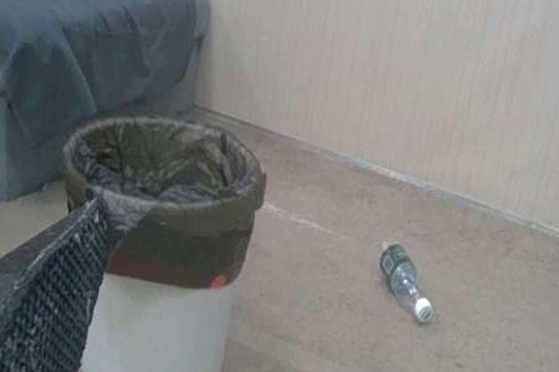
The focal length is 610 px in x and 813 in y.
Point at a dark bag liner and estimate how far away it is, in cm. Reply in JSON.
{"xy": [159, 158], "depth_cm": 89.1}
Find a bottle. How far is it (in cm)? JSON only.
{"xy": [401, 273], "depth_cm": 116.7}
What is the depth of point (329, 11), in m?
1.673
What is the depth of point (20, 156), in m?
1.189
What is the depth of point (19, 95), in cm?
109.9
